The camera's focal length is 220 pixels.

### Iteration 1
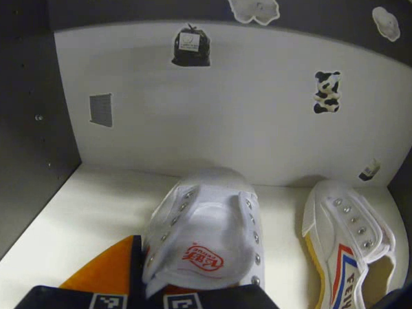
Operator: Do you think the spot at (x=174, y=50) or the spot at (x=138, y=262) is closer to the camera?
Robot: spot at (x=138, y=262)

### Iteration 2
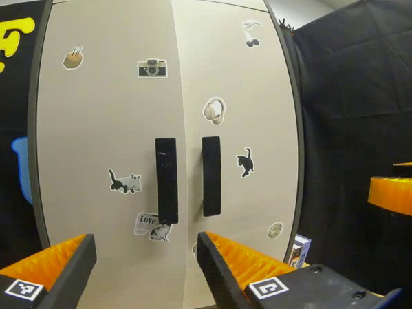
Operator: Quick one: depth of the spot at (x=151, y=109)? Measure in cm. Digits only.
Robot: 34.7
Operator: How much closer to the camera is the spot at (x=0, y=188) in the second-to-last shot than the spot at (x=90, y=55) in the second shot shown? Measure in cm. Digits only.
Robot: 18.1
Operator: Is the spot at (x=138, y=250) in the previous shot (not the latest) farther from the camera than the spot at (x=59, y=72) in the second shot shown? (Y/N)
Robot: N
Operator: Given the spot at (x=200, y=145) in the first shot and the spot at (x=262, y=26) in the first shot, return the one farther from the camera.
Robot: spot at (x=200, y=145) in the first shot
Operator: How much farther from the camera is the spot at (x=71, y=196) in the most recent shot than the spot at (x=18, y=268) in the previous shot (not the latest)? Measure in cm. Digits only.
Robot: 18.4
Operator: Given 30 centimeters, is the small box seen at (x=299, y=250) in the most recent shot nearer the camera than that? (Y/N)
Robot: N
